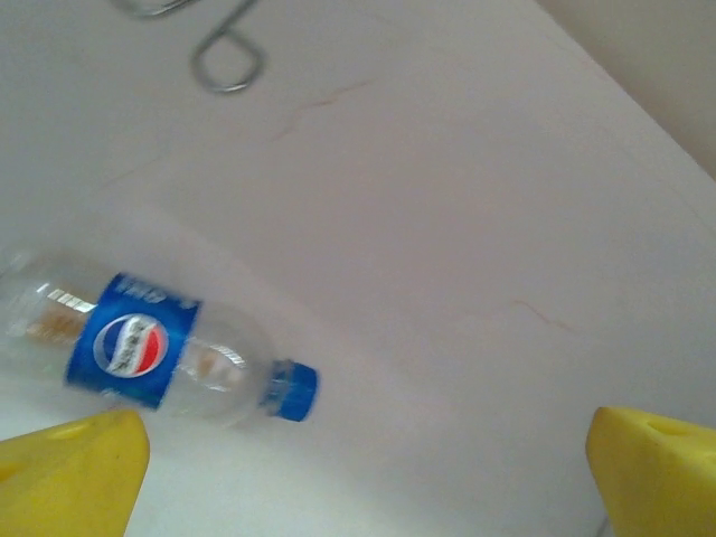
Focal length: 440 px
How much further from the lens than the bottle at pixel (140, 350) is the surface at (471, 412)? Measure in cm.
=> 12.3
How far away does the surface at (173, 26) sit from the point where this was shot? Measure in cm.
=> 28.7
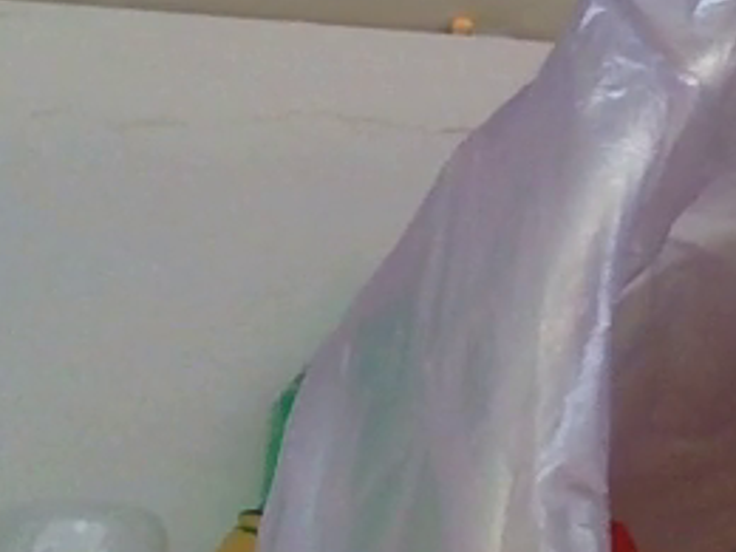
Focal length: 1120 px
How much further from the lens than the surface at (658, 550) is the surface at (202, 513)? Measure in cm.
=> 13.5
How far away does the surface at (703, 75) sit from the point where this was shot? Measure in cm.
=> 13.5
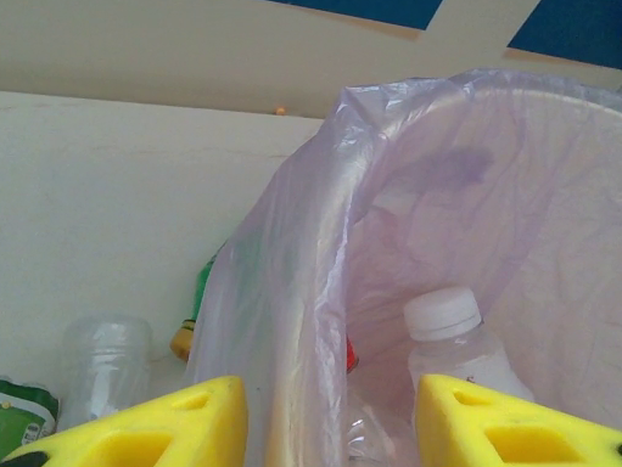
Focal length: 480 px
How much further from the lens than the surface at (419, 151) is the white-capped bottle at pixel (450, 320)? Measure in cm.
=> 8.2
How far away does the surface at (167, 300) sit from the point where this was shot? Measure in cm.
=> 39.8
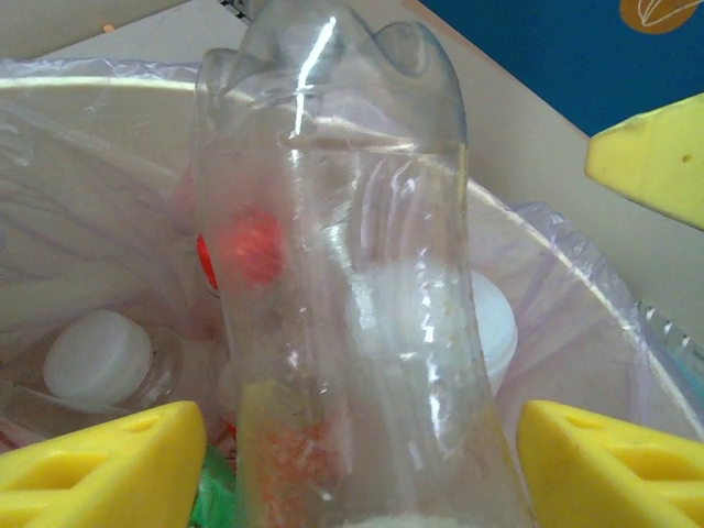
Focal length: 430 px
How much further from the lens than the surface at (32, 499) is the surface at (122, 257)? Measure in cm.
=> 11.2
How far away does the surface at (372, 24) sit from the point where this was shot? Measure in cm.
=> 54.8
